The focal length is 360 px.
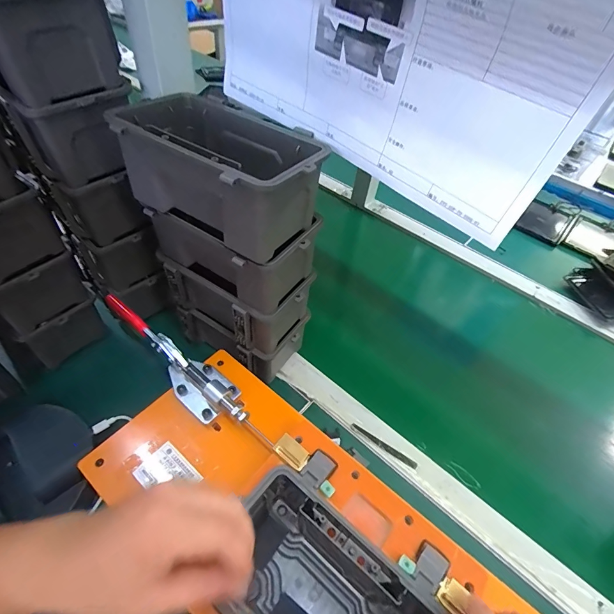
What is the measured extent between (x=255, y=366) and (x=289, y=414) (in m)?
0.103

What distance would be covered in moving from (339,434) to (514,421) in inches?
46.50

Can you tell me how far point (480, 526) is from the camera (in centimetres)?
40.2

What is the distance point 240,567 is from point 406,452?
0.922 ft

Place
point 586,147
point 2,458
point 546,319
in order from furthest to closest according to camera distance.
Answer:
point 546,319, point 586,147, point 2,458

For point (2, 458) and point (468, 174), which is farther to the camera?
point (2, 458)

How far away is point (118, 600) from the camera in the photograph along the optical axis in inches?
7.67

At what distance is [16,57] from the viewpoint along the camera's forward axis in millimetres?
368

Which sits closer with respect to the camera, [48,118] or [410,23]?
[410,23]

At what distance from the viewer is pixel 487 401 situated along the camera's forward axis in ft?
4.604

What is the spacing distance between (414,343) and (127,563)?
4.553 ft

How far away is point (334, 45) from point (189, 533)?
341mm

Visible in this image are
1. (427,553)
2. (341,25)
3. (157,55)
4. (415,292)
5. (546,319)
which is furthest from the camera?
(415,292)

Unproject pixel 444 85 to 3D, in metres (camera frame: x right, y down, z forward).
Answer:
(0.089, -0.143, 0.232)

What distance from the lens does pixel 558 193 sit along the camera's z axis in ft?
3.121

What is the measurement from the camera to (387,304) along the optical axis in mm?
1397

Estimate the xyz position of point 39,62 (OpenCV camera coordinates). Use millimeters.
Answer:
(-293, -267, 392)

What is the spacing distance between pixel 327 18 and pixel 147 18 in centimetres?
18.0

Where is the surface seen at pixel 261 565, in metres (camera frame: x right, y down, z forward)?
(-0.043, 0.241, 0.334)

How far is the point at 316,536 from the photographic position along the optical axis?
35.2 centimetres

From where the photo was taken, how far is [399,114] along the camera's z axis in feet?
0.855

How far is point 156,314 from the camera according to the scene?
0.546m
